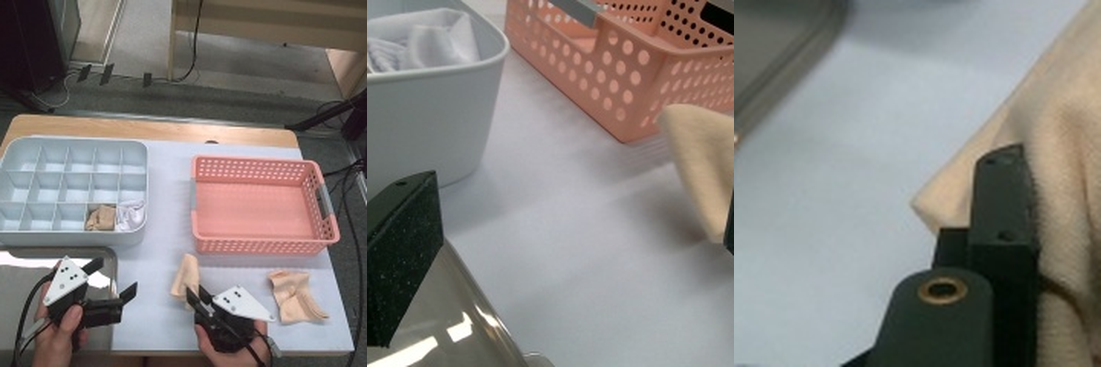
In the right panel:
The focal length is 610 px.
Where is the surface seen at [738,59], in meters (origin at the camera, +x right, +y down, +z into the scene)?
(-0.069, -0.049, 0.253)

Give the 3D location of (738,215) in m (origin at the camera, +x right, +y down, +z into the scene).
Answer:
(-0.055, 0.010, 0.201)

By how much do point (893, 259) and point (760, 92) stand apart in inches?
3.71

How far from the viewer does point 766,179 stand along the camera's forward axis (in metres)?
0.21

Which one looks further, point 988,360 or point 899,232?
point 899,232

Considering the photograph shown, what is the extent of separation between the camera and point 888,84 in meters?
0.22

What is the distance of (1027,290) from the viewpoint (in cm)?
7.3

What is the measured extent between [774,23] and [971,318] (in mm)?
224

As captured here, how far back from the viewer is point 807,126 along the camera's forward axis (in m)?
0.22

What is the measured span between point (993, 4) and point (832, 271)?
12.5cm

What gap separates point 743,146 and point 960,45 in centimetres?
8.5

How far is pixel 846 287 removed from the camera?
171mm

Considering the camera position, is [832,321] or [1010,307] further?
[832,321]

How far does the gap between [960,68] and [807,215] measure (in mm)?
74

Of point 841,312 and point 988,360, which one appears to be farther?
point 841,312

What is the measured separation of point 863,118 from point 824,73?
3.4 centimetres

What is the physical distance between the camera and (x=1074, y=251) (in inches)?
3.26

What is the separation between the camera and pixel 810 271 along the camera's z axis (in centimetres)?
17.9

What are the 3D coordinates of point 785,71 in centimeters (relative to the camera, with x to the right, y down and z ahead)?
(-4.8, -4.2, 23.6)

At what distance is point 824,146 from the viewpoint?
0.21 m

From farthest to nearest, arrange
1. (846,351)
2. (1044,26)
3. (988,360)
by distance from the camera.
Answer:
(1044,26)
(846,351)
(988,360)

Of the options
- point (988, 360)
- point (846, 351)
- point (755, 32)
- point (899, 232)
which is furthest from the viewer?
point (755, 32)

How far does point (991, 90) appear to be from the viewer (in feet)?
0.67
